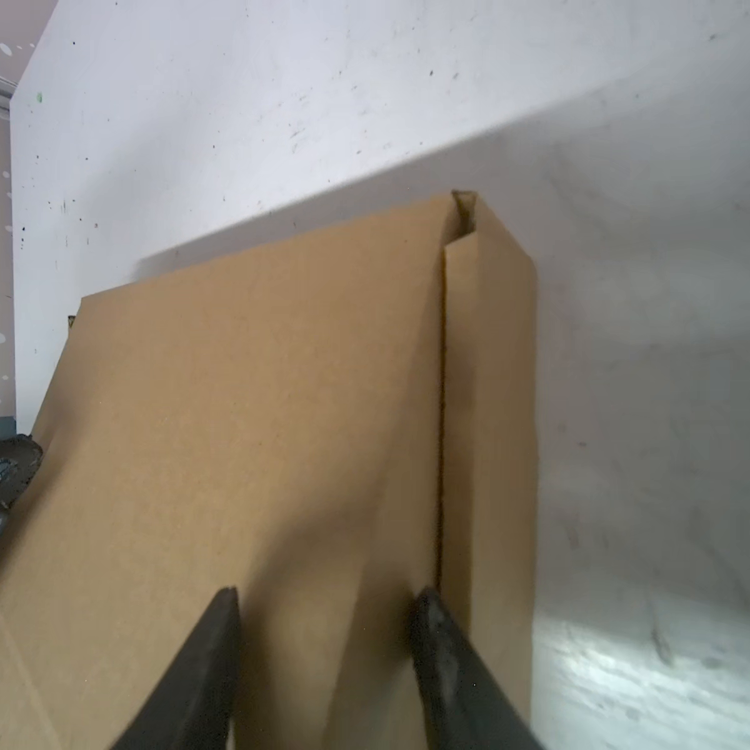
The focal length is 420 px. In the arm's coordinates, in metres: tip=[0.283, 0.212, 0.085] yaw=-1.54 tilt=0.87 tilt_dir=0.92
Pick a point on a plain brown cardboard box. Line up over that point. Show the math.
Plain brown cardboard box: pixel (261, 428)
Going straight down, the gripper lands at: (323, 609)
Gap right in the image ≈ -0.029 m
Gap up in the image ≈ 0.036 m
Image right, in the arm's axes = (cos(yaw), sin(yaw)) = (cos(-1.54), sin(-1.54)) = (0.031, -1.000)
Image up, in the arm's axes = (-sin(yaw), cos(yaw)) = (1.000, 0.031)
Move = gap right × image right + gap up × image up = -0.029 × (0.031, -1.000) + 0.036 × (1.000, 0.031) = (0.035, 0.030) m
Target = tip + move = (0.283, 0.212) + (0.035, 0.030) = (0.318, 0.242) m
Length of the move = √(0.035² + 0.030²) = 0.046 m
Lined up already (within 0.02 m)? 0.046 ≥ 0.02, so no
